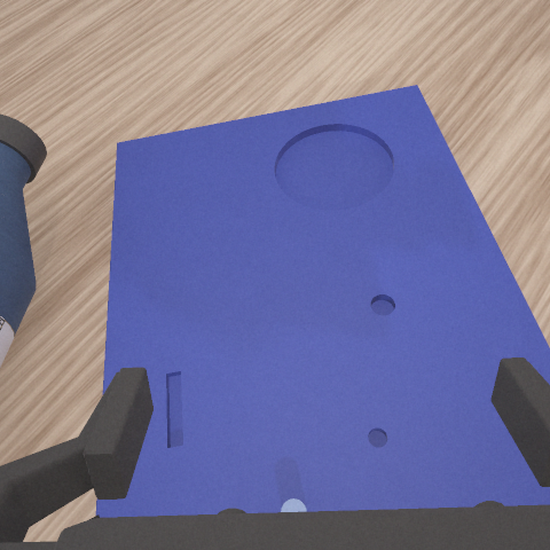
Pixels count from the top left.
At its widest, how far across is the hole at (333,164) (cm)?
5.5
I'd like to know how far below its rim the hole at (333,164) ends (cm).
0.4
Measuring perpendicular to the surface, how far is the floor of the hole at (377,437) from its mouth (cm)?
0.4
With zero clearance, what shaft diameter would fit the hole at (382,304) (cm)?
0.9
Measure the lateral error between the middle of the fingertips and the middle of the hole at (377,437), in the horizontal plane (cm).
1.6
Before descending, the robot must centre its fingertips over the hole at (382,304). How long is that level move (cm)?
5.0
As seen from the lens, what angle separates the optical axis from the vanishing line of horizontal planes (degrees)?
57
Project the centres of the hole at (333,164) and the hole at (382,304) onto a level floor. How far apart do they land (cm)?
7.5
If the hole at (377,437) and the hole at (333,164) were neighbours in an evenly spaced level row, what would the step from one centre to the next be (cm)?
12.2
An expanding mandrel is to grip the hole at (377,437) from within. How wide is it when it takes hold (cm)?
0.6
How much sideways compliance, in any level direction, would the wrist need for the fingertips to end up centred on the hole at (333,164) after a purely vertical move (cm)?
11.9
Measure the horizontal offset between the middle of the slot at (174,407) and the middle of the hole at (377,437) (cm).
6.9
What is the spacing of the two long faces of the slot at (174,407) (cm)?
0.5
